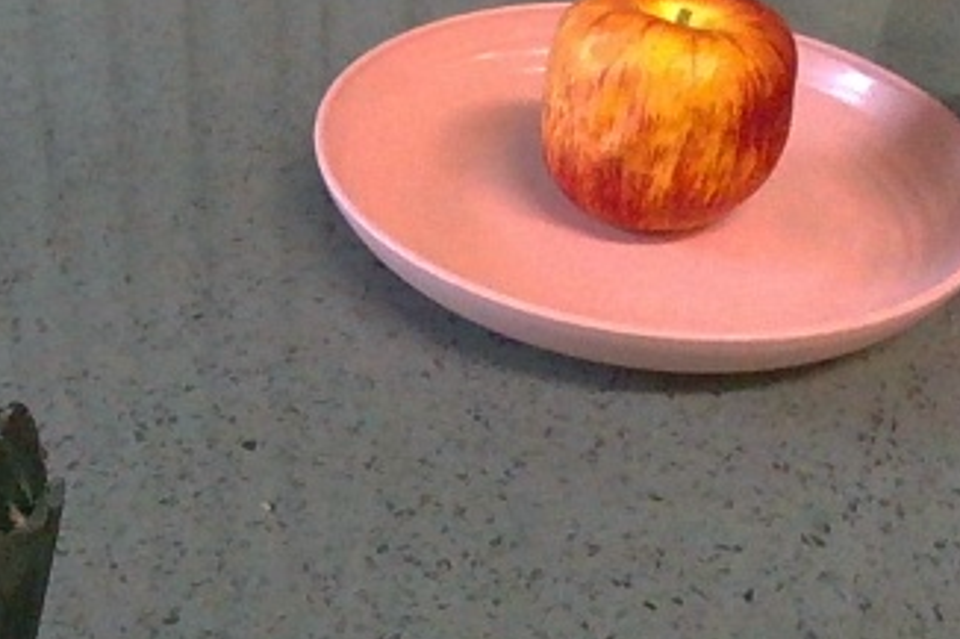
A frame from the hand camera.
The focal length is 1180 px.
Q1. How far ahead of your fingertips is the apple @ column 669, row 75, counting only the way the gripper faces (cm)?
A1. Estimated 19.2 cm.

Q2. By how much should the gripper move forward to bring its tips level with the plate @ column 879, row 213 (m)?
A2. Estimated 0.214 m.

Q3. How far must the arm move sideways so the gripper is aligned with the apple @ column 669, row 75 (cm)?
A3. For the apple @ column 669, row 75: 5.7 cm to the right.

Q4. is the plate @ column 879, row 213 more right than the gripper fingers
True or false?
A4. true

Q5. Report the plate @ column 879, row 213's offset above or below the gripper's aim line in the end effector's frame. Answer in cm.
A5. The gripper's vertical error to the plate @ column 879, row 213, expressed in its own frame, is 11.2 cm down.

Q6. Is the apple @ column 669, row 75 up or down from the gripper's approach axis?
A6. In the gripper's frame, the vertical direction toward the apple @ column 669, row 75 is down.

